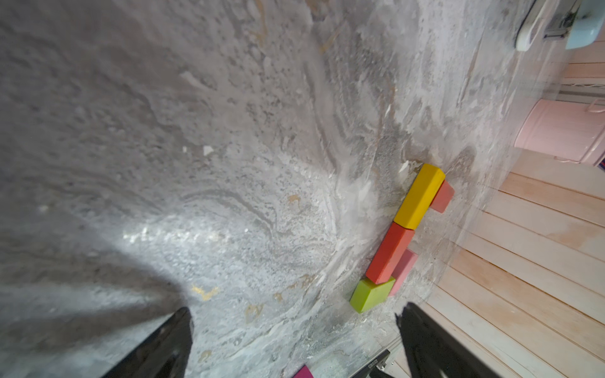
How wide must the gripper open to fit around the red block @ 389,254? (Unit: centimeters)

Just about 2.5 cm.

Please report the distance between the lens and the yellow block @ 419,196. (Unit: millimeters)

Somewhere near 196 mm.

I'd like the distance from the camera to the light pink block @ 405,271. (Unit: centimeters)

Its depth is about 25.9 cm.

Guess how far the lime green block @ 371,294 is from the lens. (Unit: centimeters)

21.9 cm from the camera.

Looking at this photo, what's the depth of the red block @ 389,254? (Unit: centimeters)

The red block @ 389,254 sits about 20.8 cm away.

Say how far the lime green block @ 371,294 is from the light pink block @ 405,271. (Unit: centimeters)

About 6.8 cm apart.

